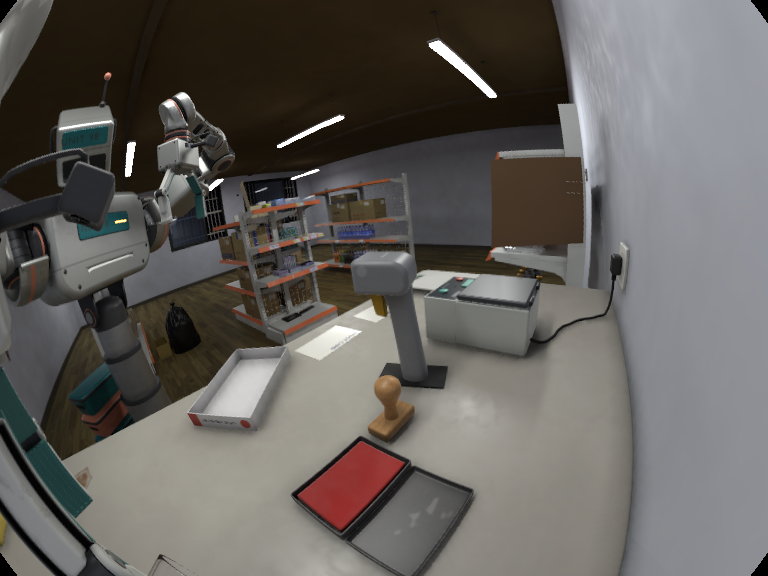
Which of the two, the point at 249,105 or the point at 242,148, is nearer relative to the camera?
the point at 249,105

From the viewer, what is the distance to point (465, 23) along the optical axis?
1.261 m

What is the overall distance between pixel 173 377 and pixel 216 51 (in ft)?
8.794

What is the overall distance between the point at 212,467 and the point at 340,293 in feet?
11.780

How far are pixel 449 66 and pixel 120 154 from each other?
3836 millimetres

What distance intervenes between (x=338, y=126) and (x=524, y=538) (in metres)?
4.615

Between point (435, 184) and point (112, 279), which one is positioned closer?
point (112, 279)

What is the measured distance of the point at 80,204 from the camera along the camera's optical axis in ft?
0.207

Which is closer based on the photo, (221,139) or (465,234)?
(221,139)

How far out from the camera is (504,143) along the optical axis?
4.526 metres

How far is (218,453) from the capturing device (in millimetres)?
277

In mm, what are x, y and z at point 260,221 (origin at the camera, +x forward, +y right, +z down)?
(2535, -1217, -655)

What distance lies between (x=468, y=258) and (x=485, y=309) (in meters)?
4.722

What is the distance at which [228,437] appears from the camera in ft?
1.009

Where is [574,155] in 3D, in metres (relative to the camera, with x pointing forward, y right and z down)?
(0.747, 0.665, -0.463)

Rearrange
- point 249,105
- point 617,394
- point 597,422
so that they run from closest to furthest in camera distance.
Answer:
point 597,422 → point 617,394 → point 249,105

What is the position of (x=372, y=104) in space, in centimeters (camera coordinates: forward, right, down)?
(299.6, -14.4, -229.3)

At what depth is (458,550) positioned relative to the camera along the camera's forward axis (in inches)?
6.19

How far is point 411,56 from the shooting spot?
1.798 metres

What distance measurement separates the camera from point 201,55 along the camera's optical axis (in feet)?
3.720

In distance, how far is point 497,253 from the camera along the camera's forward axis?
3.497 ft

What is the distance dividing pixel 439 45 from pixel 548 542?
1.921 m

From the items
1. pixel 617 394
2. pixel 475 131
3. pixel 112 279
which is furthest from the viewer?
pixel 475 131
